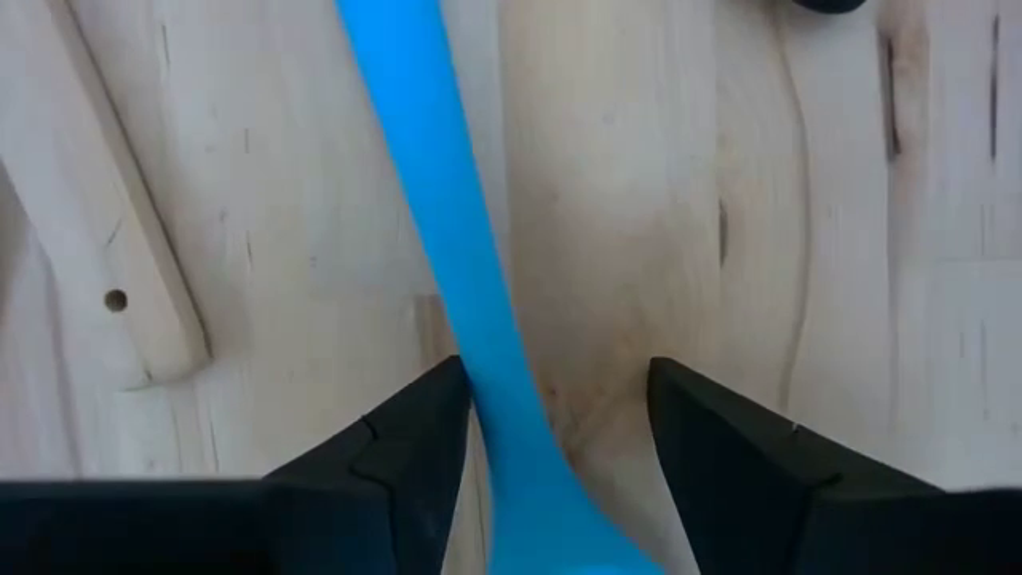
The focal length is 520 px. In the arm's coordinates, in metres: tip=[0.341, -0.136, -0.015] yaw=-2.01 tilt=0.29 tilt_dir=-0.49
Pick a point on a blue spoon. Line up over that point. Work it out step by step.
Blue spoon: pixel (554, 535)
Where the gripper would land: (561, 377)
Gap right in the image ≈ -0.002 m
Gap up in the image ≈ -0.033 m
Image right, in the arm's axes = (cos(yaw), sin(yaw)) = (cos(-2.01), sin(-2.01)) = (-0.425, -0.905)
Image up, in the arm's axes = (-sin(yaw), cos(yaw)) = (0.905, -0.425)
Move = gap right * image right + gap up * image up = -0.002 * (-0.425, -0.905) + (-0.033) * (0.905, -0.425) = (-0.029, 0.016) m
Target = tip + move = (0.341, -0.136) + (-0.029, 0.016) = (0.312, -0.120) m
Distance to move = sqrt((-0.029)^2 + 0.016^2) = 0.033 m
Lined up before the move (within 0.02 m)? 0.033 >= 0.02, so no
